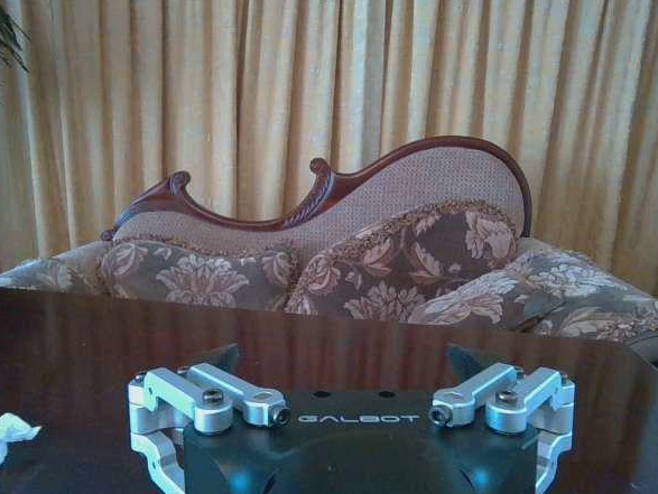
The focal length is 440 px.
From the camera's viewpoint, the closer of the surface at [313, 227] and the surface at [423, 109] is the surface at [313, 227].
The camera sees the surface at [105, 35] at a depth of 7.1 ft.
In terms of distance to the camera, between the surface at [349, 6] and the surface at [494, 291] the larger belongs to the surface at [349, 6].
